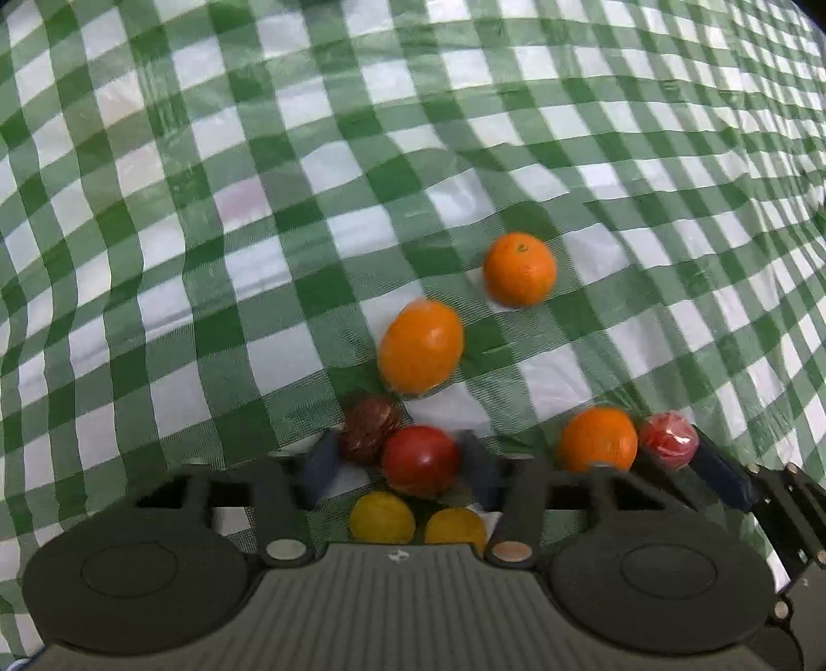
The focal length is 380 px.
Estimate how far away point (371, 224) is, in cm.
20.4
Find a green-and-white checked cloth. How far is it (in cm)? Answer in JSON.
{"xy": [231, 187], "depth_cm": 21.2}
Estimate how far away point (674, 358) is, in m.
0.17
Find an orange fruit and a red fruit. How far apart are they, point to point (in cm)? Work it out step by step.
Orange fruit: at (419, 350), depth ≈ 15.3 cm
Red fruit: at (419, 462), depth ≈ 13.9 cm
Gap across the image ≈ 4.2 cm
Depth gap = 15.3 - 13.9 = 1.4 cm
Straight-line distance = √(gap across the image² + depth gap²) = √(4.2² + 1.4²) = 4.4 cm
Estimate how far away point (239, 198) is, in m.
0.21
